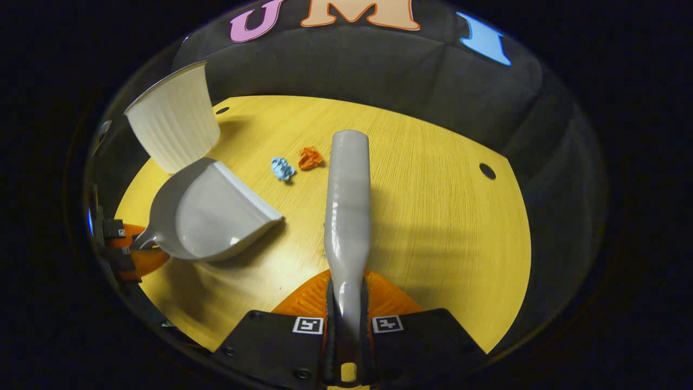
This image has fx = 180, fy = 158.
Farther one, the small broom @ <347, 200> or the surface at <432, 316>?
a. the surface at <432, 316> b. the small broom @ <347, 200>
b
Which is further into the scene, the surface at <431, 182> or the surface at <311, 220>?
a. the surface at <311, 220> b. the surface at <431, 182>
b
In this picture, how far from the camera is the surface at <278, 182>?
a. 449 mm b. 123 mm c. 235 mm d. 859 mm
c
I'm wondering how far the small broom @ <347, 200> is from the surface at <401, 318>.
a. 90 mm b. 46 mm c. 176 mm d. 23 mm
a
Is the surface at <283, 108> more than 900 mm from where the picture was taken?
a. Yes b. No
b
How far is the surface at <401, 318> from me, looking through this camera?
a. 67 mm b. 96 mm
a
